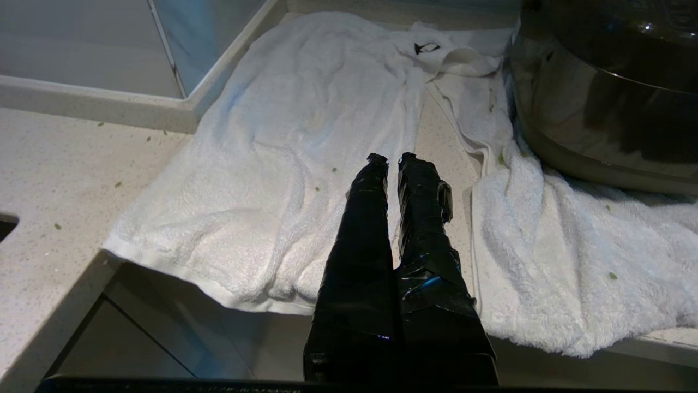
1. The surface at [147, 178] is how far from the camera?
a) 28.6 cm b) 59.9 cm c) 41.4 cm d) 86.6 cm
c
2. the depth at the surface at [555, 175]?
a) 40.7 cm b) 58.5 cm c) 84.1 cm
a
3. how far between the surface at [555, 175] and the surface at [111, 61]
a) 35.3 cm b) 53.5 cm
b
